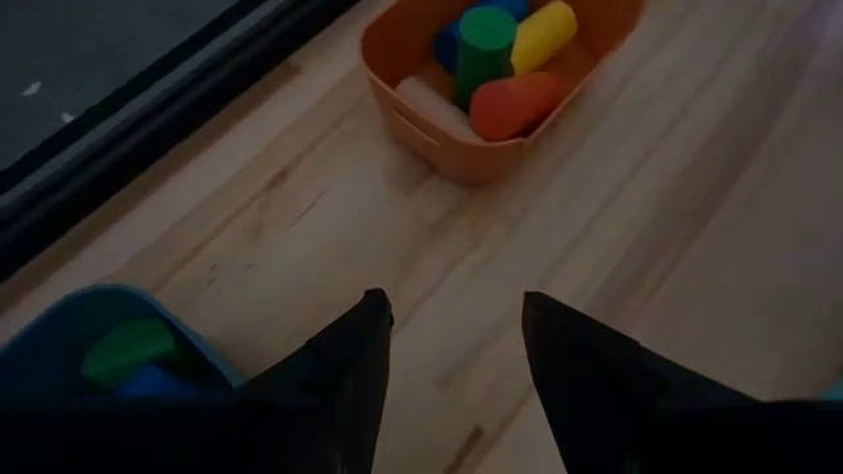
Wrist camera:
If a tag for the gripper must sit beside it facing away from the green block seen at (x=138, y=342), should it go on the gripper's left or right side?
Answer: right
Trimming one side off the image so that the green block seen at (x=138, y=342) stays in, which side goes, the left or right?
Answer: right
